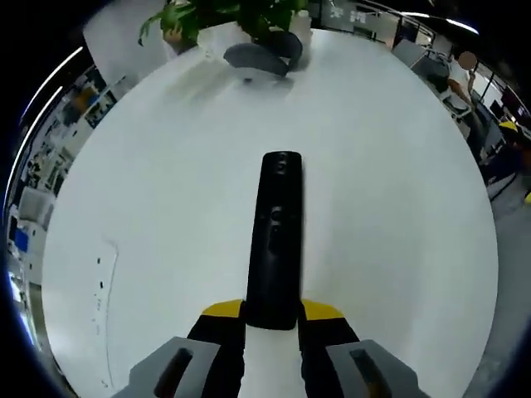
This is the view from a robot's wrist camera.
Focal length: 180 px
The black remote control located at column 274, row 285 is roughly 36 millimetres across.
